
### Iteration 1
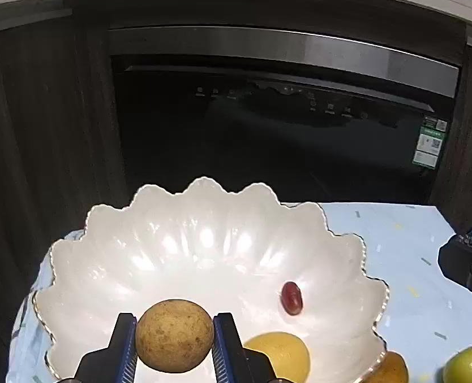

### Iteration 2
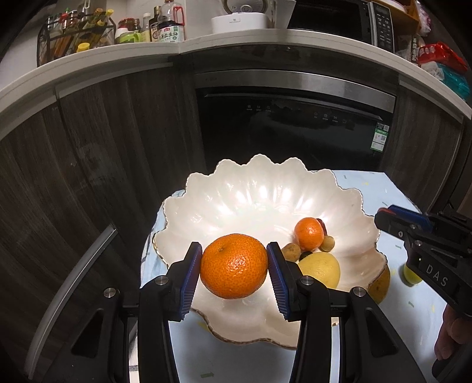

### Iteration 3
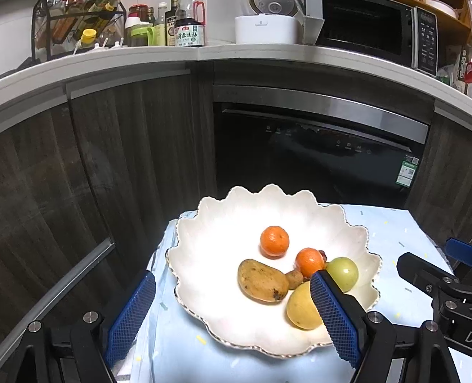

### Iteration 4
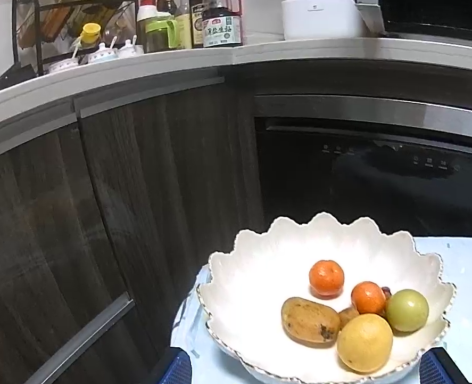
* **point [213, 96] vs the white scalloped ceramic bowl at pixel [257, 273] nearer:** the white scalloped ceramic bowl at pixel [257, 273]
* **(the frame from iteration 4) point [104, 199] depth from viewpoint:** 0.502 m
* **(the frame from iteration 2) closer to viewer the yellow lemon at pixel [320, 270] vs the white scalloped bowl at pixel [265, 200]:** the yellow lemon
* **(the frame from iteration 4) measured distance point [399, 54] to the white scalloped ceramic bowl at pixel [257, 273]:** 0.436 m
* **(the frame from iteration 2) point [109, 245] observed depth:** 0.363 m
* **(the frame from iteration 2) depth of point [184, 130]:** 0.560 m
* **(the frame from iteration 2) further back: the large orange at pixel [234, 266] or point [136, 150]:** point [136, 150]
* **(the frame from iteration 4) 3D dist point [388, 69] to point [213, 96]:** 0.353 m
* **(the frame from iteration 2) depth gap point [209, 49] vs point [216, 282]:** 0.275 m
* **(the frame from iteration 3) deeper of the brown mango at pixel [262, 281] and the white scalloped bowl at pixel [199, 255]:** the white scalloped bowl
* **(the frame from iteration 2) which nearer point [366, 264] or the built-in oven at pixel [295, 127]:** point [366, 264]
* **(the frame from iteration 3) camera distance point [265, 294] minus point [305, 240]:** -0.112 m
